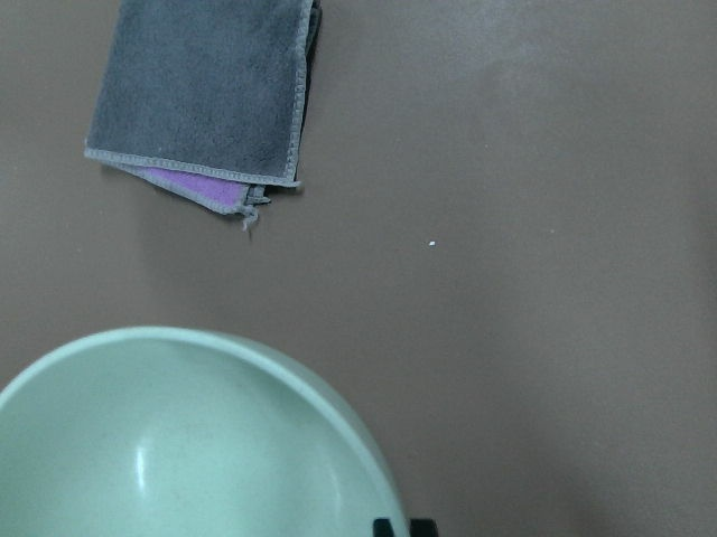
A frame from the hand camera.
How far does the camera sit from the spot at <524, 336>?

That's 10.8 in.

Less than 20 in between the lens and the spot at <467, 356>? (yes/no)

Yes.

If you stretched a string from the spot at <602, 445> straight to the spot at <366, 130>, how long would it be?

About 8.3 in.

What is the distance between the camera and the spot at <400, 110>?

Its depth is about 11.2 in.

